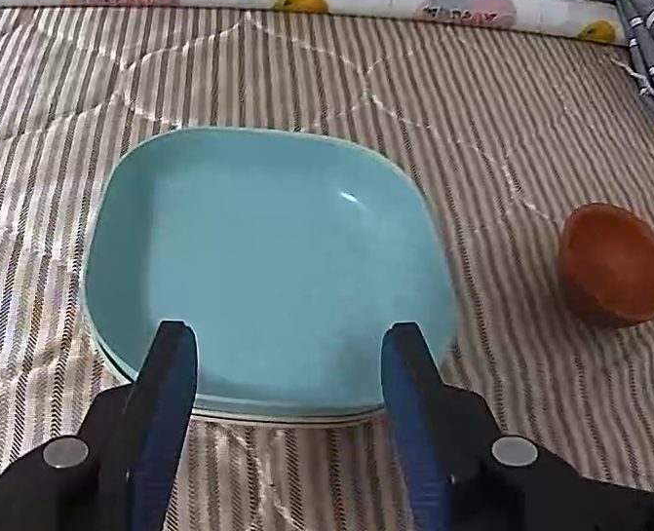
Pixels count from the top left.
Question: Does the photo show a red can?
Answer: No

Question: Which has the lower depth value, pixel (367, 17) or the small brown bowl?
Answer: The small brown bowl

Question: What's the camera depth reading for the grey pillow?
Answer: I don't see the grey pillow anywhere in the frame.

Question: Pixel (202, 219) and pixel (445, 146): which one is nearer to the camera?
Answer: Pixel (202, 219)

